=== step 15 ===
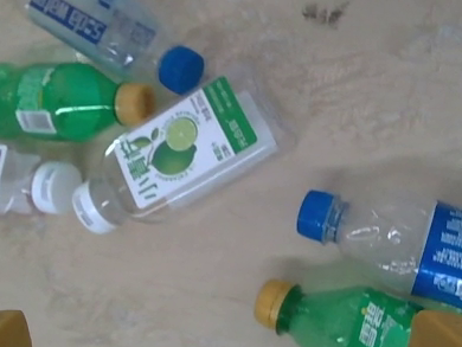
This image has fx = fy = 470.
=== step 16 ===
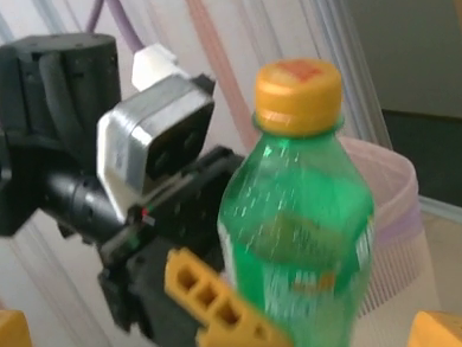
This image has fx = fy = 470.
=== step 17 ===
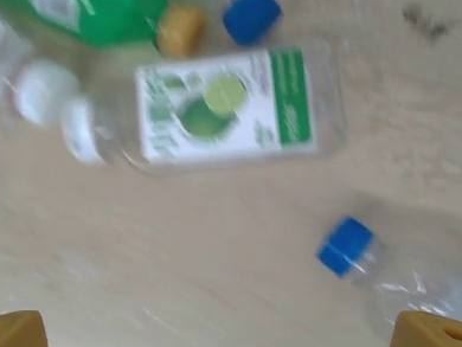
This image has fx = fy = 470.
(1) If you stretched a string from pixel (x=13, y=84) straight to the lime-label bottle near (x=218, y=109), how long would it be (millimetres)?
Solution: 144
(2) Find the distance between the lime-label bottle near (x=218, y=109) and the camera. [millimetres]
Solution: 254
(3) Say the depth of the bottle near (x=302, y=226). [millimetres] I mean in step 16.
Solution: 174
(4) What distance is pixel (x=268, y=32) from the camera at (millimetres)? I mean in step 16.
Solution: 846
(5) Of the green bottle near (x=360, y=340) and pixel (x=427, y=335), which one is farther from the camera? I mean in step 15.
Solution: green bottle near (x=360, y=340)
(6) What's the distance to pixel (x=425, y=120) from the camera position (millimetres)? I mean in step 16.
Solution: 3106
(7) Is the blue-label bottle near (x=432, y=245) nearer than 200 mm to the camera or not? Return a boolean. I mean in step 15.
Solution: False
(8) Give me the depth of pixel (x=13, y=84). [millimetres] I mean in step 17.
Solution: 298
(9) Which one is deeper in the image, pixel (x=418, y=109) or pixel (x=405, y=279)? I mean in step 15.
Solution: pixel (x=418, y=109)
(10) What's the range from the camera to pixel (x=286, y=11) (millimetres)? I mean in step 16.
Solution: 851
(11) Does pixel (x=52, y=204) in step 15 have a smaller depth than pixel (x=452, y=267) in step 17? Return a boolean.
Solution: False
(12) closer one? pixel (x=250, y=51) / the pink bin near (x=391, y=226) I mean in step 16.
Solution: pink bin near (x=391, y=226)
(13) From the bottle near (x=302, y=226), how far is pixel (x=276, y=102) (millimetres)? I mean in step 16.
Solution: 48
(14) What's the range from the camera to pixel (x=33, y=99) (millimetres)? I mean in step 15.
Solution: 330
